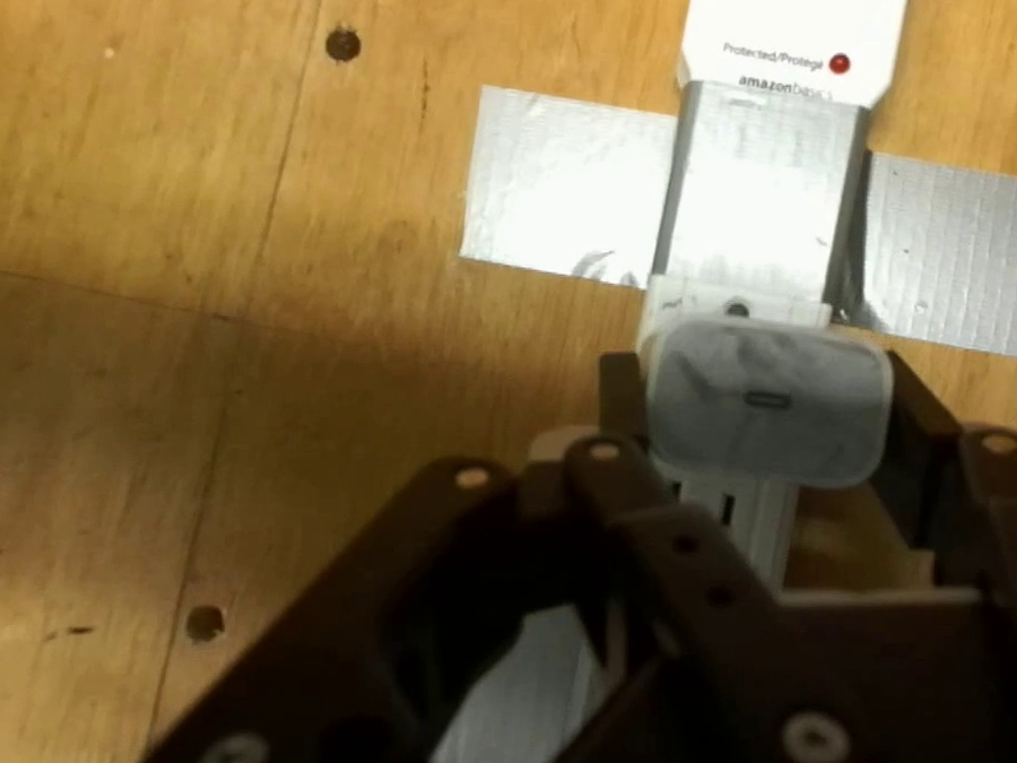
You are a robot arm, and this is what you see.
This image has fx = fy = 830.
The real width of the charger is roughly 29 mm.
The overall length of the charger works out to 45 mm.
The charger sits 153 mm from the camera.
Measured in 3D, the distance from the adapter seen at (798, 23) to the charger seen at (770, 413) is 102 mm.
